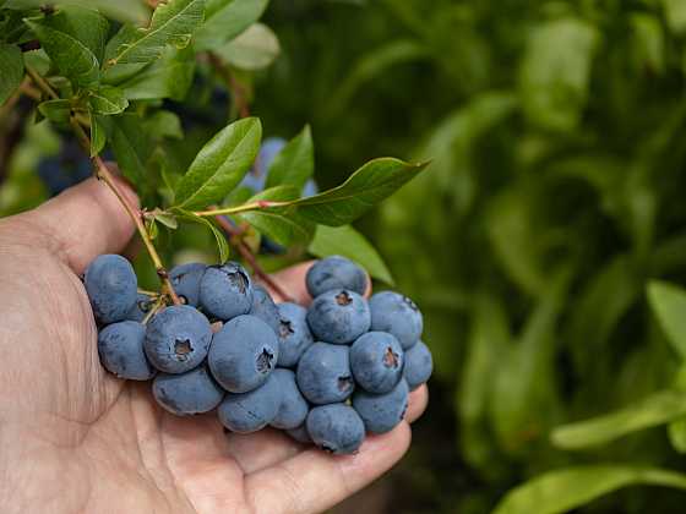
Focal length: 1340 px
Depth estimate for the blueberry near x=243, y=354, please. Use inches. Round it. The camera is 11 inches from the blueberry near x=243, y=354.
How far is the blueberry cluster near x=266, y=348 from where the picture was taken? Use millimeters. The blueberry cluster near x=266, y=348 sits about 294 millimeters away.
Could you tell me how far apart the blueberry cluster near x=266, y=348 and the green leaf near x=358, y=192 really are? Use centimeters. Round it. That's roughly 4 centimeters.
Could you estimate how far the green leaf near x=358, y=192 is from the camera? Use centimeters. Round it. Depth: 29 centimeters.
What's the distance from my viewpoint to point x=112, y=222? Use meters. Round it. 0.33 meters from the camera.
